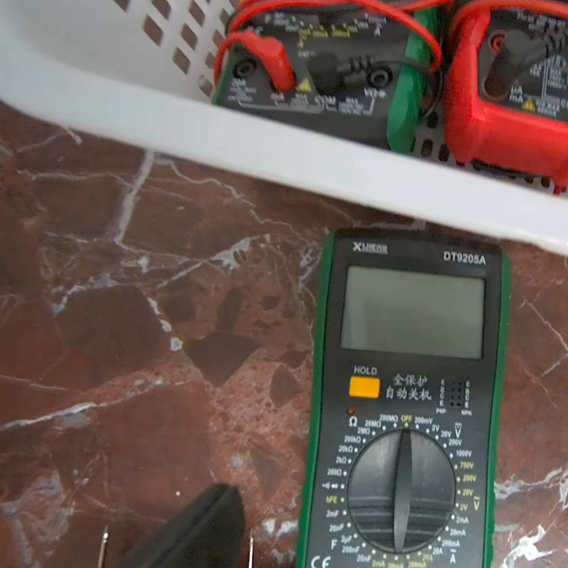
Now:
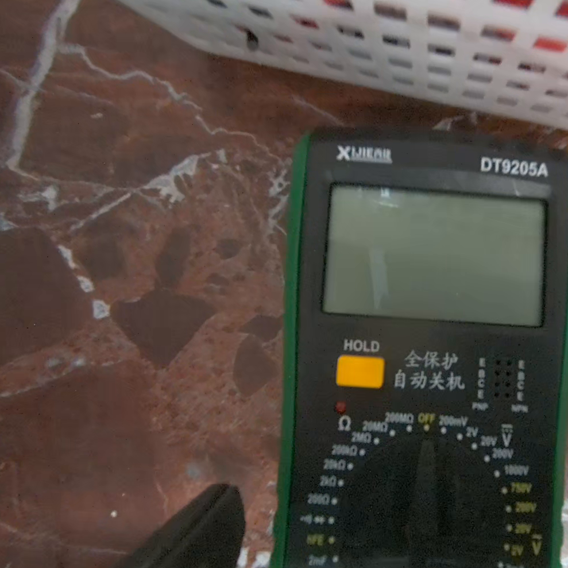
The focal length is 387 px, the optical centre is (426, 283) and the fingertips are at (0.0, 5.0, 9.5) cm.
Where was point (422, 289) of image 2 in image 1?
[405, 333]
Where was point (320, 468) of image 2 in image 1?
[336, 451]
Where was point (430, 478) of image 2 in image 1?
[408, 458]
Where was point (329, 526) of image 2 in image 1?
[341, 490]
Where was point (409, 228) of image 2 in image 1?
[398, 294]
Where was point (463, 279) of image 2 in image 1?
[432, 328]
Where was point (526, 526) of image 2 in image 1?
[470, 491]
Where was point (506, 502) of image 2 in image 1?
[457, 475]
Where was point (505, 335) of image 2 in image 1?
[458, 364]
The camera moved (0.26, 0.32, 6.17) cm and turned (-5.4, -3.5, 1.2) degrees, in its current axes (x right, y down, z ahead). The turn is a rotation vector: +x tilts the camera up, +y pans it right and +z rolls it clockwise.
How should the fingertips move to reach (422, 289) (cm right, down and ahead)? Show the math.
Match in image 1: (405, 333)
Lens distortion: small
With the camera's turn undone = (405, 333) rotated by (5.4, 3.5, -1.2) degrees = (429, 296)
Shift in x = 429 - 422 = 7 px, too small to triangulate
Depth by eye ≈ 10.9 cm
Right of the camera = (x - centre x) × depth / focal length = (422 - 426) × 10.9 / 387 = -0.1 cm
Down from the camera = (y - centre y) × depth / focal length = (289 - 283) × 10.9 / 387 = 0.2 cm
Offset = (right, down, depth) - fingertips = (-0.1, 0.2, 10.9) - (0.0, 5.0, 9.5) = (-0.1, -4.8, 1.4) cm
Between the fingers? no
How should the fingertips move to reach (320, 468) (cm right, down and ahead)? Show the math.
Match in image 1: (336, 451)
Lens distortion: small, but non-square pixels can throw off triangulation
Depth by eye ≈ 10.2 cm
Right of the camera ≈ -2.8 cm
Down from the camera ≈ 4.6 cm
Offset = (right, down, depth) - fingertips = (-2.8, 4.6, 10.2) - (0.0, 5.0, 9.5) = (-2.8, -0.4, 0.7) cm
Between the fingers? maybe
